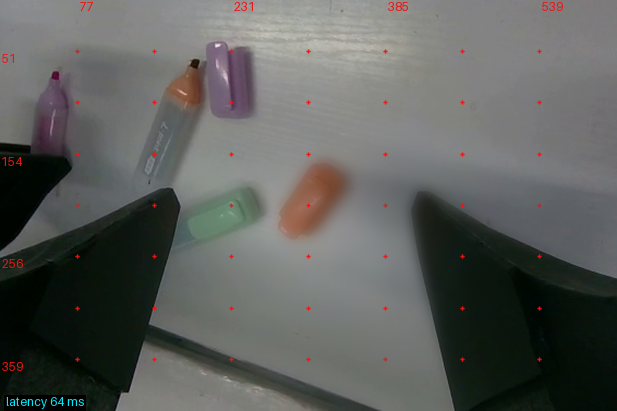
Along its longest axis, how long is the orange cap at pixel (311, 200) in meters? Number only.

0.049

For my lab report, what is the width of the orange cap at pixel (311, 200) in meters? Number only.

0.024

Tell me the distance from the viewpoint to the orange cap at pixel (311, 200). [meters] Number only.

0.244

